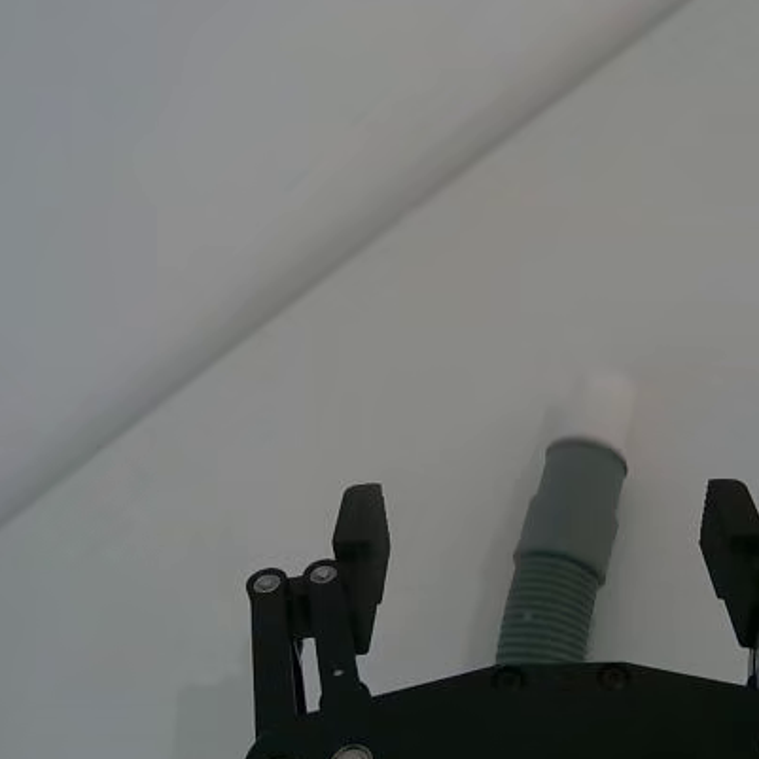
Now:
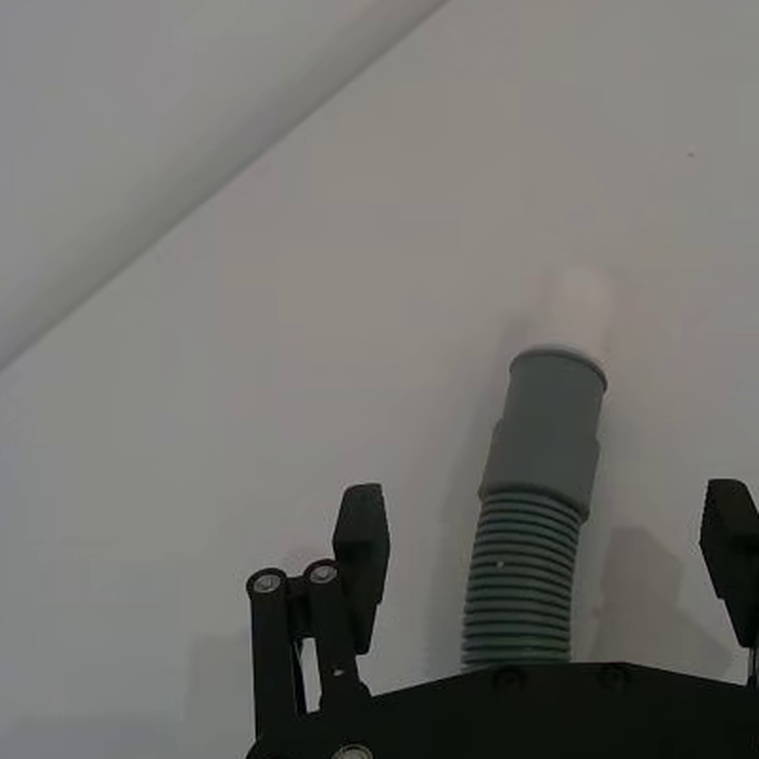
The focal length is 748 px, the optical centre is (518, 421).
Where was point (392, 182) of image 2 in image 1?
[453, 295]
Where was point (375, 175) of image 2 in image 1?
[439, 288]
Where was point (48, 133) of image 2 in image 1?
[178, 252]
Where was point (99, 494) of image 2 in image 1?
[199, 550]
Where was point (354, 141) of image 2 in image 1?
[423, 259]
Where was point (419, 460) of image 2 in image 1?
[463, 534]
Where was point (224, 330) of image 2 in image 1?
[307, 416]
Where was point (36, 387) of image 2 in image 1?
[153, 458]
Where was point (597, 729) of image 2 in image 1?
on the gripper
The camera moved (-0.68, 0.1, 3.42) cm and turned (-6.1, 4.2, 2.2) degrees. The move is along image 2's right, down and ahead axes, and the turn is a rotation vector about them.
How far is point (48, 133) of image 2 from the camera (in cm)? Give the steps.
Same point in image 1: (178, 252)
Lens distortion: too large to triangulate
Depth by eye ≈ 22.0 cm
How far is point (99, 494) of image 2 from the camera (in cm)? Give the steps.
Same point in image 1: (199, 550)
Lens distortion: small
Corrected for the turn = (199, 550) rotated by (6.1, -4.2, -2.2) degrees = (141, 486)
Parallax in x = 141 - 99 = 42 px
Pixels from centre = 141 - 518 = -377 px
Depth = (focal length · move right - pixels from centre · move ahead) / parallax = (748 · (-0.68) - (-377) · 3.42) / 42 = (-508.64 - (-1289.34)) / 42 = 780.7 / 42 = 18.6 cm
